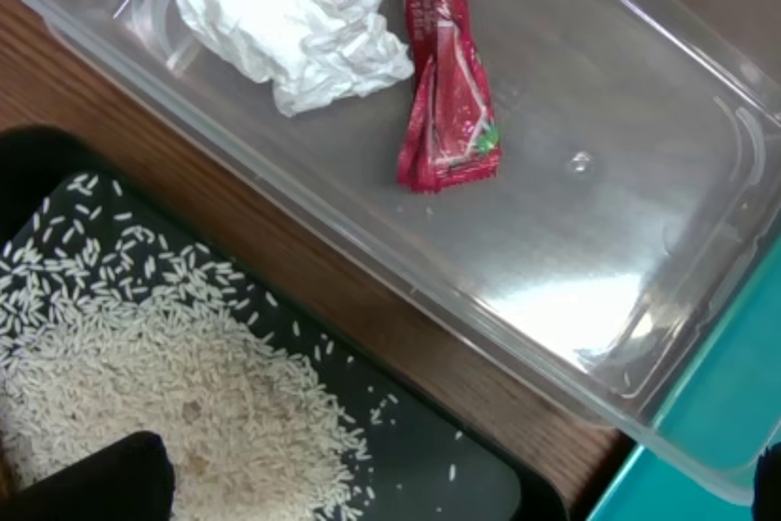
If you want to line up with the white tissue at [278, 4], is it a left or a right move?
left
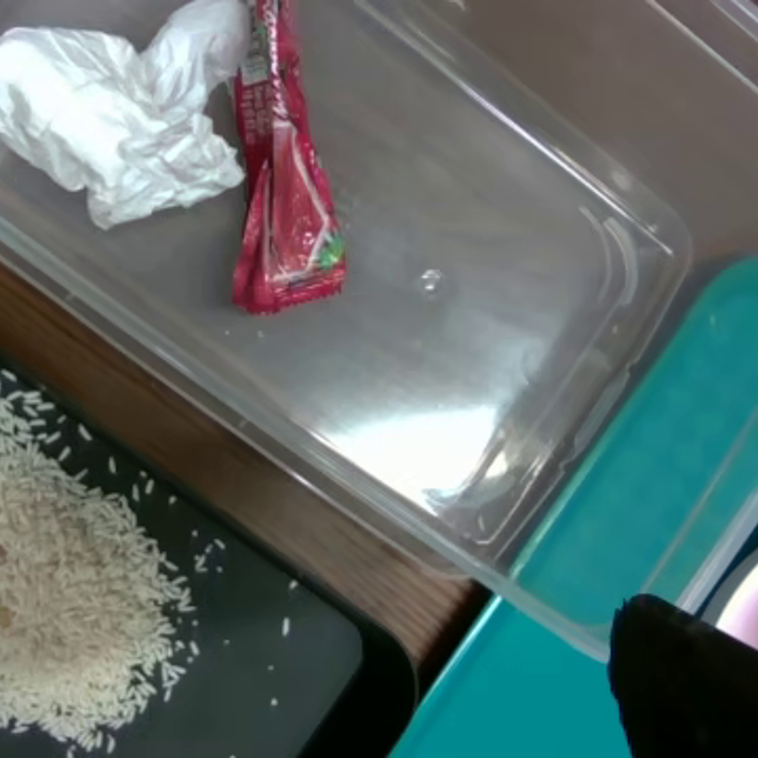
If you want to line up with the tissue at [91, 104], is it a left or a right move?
left
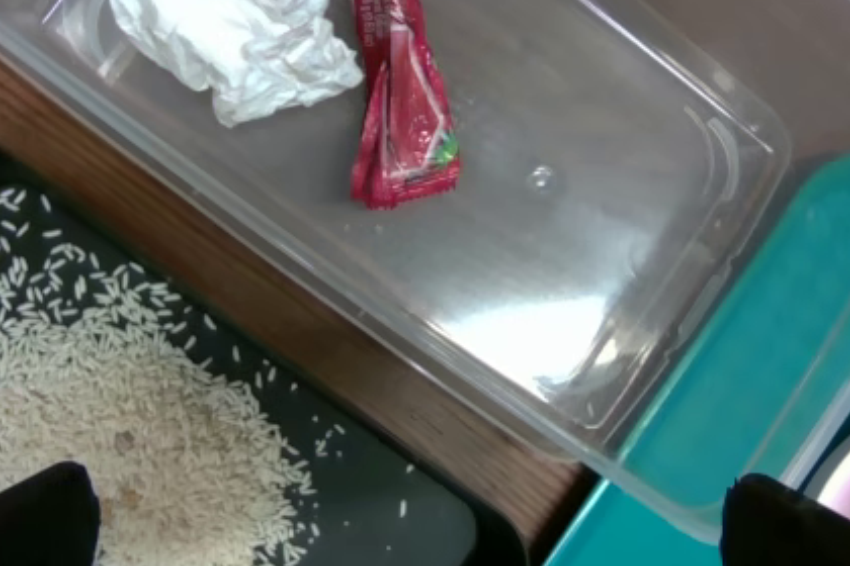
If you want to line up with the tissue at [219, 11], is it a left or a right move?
left
